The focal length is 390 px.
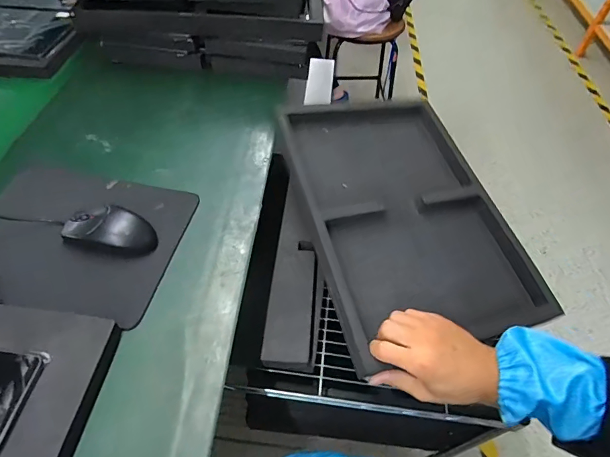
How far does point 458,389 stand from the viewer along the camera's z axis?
406mm

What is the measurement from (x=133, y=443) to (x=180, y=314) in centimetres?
13.0

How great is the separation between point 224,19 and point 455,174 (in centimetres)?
47.6

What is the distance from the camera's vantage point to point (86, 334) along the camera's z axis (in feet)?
1.29

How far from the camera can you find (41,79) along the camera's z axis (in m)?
0.69

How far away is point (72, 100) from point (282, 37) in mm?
382

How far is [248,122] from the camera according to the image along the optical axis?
63.5 cm

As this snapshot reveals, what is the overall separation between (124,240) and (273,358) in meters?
0.25

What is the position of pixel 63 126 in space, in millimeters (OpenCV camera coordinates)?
(-378, -159, 611)

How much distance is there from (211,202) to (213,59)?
1.088ft

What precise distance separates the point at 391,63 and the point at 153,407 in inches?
58.65

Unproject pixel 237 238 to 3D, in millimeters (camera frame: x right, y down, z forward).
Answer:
(-89, 13, 512)

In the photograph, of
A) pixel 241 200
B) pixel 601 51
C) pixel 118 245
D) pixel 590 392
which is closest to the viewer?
pixel 590 392

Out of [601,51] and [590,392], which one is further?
[601,51]

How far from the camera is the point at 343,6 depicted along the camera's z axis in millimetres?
1349

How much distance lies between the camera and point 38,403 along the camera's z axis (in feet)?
1.16

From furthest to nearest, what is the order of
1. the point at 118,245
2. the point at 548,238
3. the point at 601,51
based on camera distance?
the point at 601,51 > the point at 548,238 > the point at 118,245

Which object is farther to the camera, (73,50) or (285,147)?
(73,50)

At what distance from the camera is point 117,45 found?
0.72 metres

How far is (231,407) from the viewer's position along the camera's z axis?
2.749ft

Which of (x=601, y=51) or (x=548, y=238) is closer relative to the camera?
(x=548, y=238)

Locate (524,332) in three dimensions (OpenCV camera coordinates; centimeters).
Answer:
(24.5, 11.6, 43.5)

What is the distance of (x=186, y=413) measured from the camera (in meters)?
0.37
